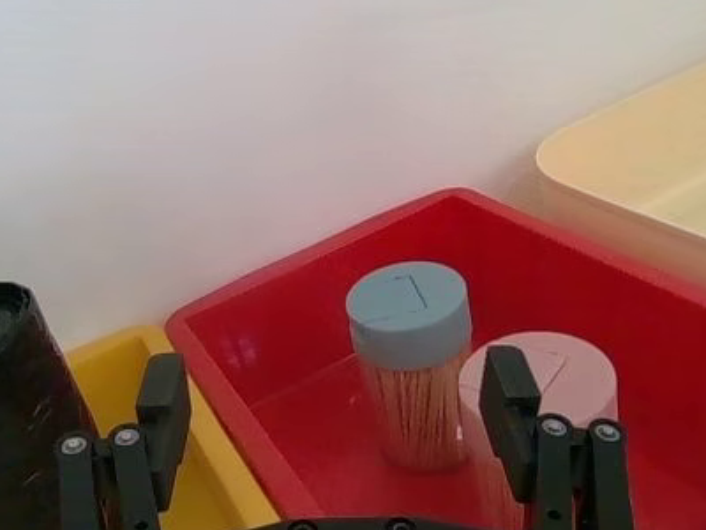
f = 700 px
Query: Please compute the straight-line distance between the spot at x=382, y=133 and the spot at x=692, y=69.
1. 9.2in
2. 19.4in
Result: 1.
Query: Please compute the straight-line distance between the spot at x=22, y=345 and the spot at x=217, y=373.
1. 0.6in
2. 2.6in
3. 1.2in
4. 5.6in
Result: 4.
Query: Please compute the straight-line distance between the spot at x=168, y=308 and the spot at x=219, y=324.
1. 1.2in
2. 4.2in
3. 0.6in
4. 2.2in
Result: 1.
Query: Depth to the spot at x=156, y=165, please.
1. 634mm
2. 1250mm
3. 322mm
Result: 3.
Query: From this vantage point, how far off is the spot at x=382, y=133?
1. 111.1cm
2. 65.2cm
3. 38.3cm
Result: 3.
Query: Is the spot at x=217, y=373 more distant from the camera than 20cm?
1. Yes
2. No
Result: 1.
